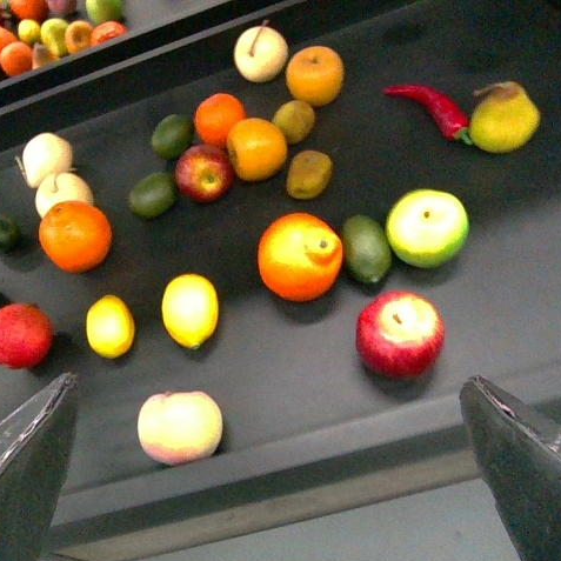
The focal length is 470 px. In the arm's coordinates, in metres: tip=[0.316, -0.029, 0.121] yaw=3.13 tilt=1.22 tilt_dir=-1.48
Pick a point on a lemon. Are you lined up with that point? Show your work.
Lemon: at (191, 309)
Where the gripper would land, going straight down: below the image
Gap right in the image ~ -0.138 m
Gap up in the image ~ 0.265 m
Image right, in the arm's axes = (cos(yaw), sin(yaw)) = (cos(3.13), sin(3.13)) = (-1.000, 0.012)
Image up, in the arm's axes = (-sin(yaw), cos(yaw)) = (-0.012, -1.000)
Move = gap right * image right + gap up * image up = -0.138 * (-1.000, 0.012) + 0.265 * (-0.012, -1.000) = (0.135, -0.267) m
New position = tip + move = (0.316, -0.029) + (0.135, -0.267) = (0.451, -0.296) m
Distance to move = sqrt(0.135**2 + (-0.267)**2) = 0.299 m
Lined up (within 0.02 m)? 0.299 >= 0.02, so no
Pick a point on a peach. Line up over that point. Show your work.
Peach: at (181, 425)
Where the gripper would land, going straight down: below the image
Gap right in the image ~ -0.139 m
Gap up in the image ~ 0.129 m
Image right, in the arm's axes = (cos(yaw), sin(yaw)) = (cos(3.13), sin(3.13)) = (-1.000, 0.012)
Image up, in the arm's axes = (-sin(yaw), cos(yaw)) = (-0.012, -1.000)
Move = gap right * image right + gap up * image up = -0.139 * (-1.000, 0.012) + 0.129 * (-0.012, -1.000) = (0.137, -0.131) m
New position = tip + move = (0.316, -0.029) + (0.137, -0.131) = (0.453, -0.160) m
Distance to move = sqrt(0.137**2 + (-0.131)**2) = 0.190 m
Lined up to begin with (within 0.02 m)? 0.190 >= 0.02, so no
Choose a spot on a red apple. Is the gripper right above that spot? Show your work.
Red apple: at (398, 331)
Where the gripper would land, going straight down: below the image
Gap right in the image ~ 0.070 m
Gap up in the image ~ 0.194 m
Image right, in the arm's axes = (cos(yaw), sin(yaw)) = (cos(3.13), sin(3.13)) = (-1.000, 0.012)
Image up, in the arm's axes = (-sin(yaw), cos(yaw)) = (-0.012, -1.000)
Move = gap right * image right + gap up * image up = 0.070 * (-1.000, 0.012) + 0.194 * (-0.012, -1.000) = (-0.072, -0.193) m
New position = tip + move = (0.316, -0.029) + (-0.072, -0.193) = (0.244, -0.222) m
Distance to move = sqrt((-0.072)**2 + (-0.193)**2) = 0.206 m
Lined up (within 0.02 m)? 0.206 >= 0.02, so no
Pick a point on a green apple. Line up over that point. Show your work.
Green apple: at (427, 227)
Where the gripper would land, going straight down: below the image
Gap right in the image ~ 0.125 m
Gap up in the image ~ 0.313 m
Image right, in the arm's axes = (cos(yaw), sin(yaw)) = (cos(3.13), sin(3.13)) = (-1.000, 0.012)
Image up, in the arm's axes = (-sin(yaw), cos(yaw)) = (-0.012, -1.000)
Move = gap right * image right + gap up * image up = 0.125 * (-1.000, 0.012) + 0.313 * (-0.012, -1.000) = (-0.129, -0.311) m
New position = tip + move = (0.316, -0.029) + (-0.129, -0.311) = (0.187, -0.340) m
Distance to move = sqrt((-0.129)**2 + (-0.311)**2) = 0.337 m
Lined up to begin with (within 0.02 m)? 0.337 >= 0.02, so no
